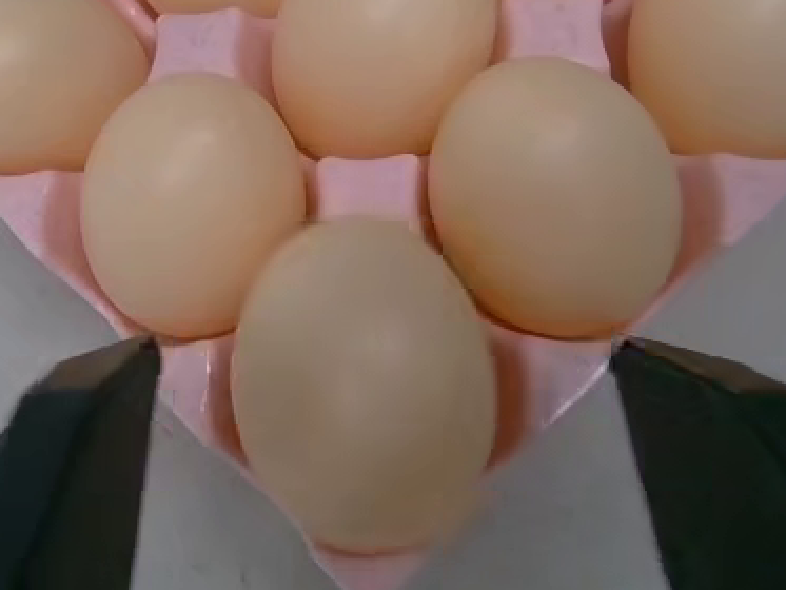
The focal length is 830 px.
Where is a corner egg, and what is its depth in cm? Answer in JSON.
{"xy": [363, 382], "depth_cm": 10.2}
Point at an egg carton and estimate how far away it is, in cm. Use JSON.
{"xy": [369, 188], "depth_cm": 13.3}
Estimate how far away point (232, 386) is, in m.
0.117
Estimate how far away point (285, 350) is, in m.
0.107
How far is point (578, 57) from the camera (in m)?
0.138
